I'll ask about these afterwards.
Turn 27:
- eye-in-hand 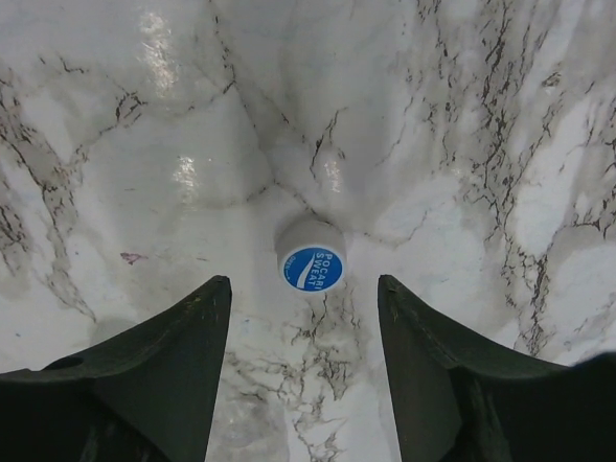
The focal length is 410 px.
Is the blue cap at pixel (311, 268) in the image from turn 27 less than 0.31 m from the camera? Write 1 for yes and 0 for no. 1
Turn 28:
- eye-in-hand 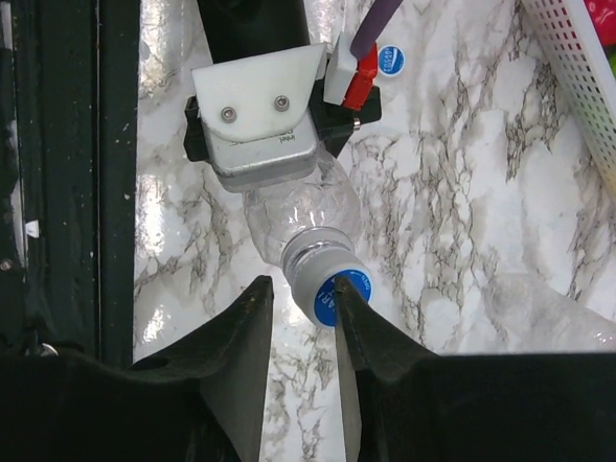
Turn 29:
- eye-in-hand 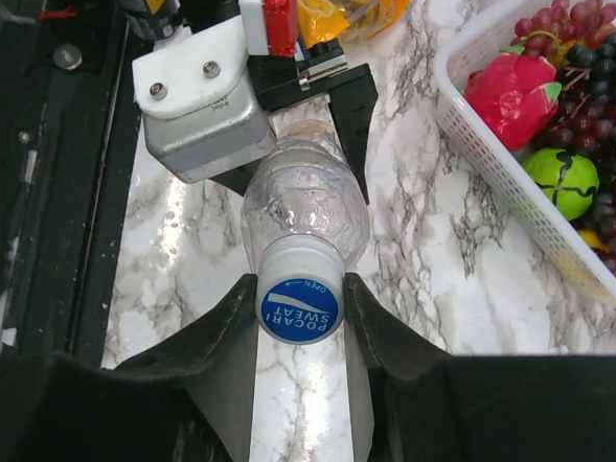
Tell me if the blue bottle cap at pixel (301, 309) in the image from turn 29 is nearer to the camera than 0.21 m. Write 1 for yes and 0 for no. 1
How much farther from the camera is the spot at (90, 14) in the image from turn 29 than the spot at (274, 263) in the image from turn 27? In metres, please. 0.278 m
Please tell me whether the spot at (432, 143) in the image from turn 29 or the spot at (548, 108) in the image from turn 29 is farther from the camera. the spot at (432, 143) in the image from turn 29
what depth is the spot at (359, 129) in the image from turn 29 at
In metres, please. approx. 0.224 m
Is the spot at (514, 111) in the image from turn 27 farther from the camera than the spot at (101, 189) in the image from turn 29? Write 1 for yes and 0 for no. 0
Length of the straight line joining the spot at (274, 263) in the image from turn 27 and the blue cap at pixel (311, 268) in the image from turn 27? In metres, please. approx. 0.024 m
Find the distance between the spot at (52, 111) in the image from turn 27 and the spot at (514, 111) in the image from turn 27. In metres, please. approx. 0.167 m
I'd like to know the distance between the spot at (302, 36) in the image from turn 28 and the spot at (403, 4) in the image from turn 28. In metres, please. approx. 0.208 m
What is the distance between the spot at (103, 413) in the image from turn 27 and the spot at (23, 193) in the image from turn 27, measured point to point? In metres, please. approx. 0.134 m
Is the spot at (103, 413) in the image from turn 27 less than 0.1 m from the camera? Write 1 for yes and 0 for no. 1
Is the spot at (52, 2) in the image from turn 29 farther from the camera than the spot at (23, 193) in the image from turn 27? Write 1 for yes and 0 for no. 1
